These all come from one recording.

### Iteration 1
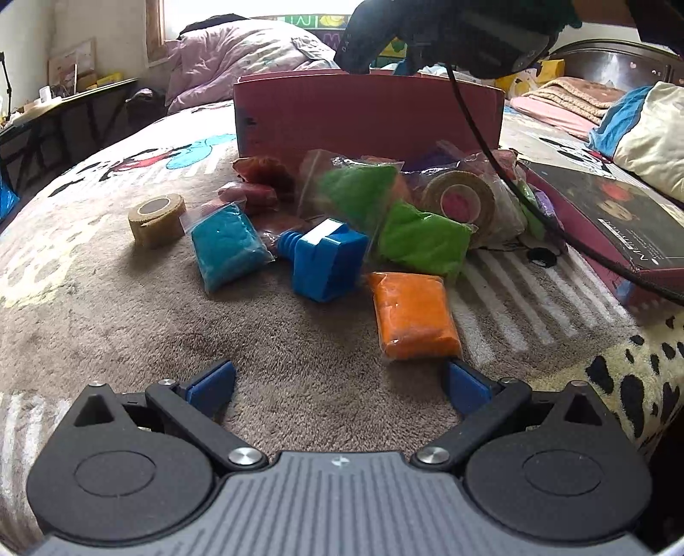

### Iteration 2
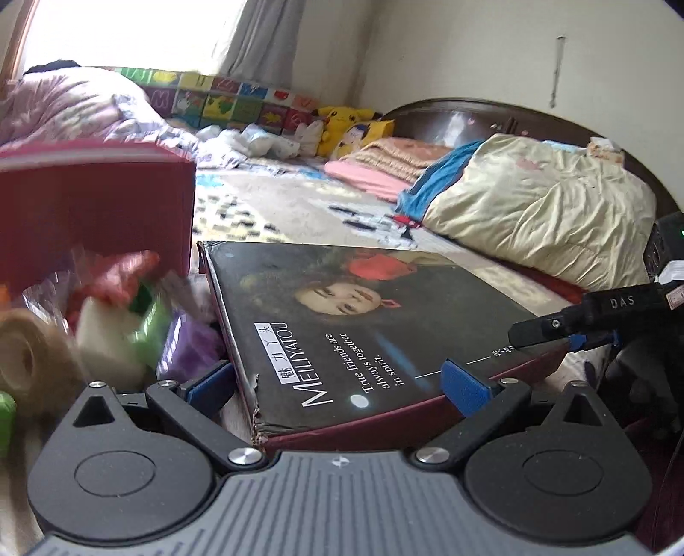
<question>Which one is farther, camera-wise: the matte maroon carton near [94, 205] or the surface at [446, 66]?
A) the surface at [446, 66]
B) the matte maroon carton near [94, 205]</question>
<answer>A) the surface at [446, 66]</answer>
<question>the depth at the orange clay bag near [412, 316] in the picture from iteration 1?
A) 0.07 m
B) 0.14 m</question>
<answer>B) 0.14 m</answer>
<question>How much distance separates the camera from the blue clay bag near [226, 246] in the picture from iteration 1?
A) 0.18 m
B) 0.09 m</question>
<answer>A) 0.18 m</answer>
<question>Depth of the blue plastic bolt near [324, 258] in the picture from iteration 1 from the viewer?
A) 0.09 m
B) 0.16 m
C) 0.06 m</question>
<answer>B) 0.16 m</answer>
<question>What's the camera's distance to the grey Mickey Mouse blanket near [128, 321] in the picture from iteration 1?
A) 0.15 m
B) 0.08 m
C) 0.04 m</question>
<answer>A) 0.15 m</answer>
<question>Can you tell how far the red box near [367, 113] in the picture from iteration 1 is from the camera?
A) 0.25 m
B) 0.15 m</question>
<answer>A) 0.25 m</answer>
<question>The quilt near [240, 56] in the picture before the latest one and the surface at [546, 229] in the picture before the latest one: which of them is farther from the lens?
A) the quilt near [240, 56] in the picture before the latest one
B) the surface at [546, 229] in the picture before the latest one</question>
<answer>A) the quilt near [240, 56] in the picture before the latest one</answer>
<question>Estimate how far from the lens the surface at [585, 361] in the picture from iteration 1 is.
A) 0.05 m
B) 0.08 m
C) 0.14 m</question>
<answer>C) 0.14 m</answer>
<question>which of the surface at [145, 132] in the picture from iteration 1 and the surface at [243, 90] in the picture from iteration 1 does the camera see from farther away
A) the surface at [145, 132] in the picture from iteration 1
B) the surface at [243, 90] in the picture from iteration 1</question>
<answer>A) the surface at [145, 132] in the picture from iteration 1</answer>
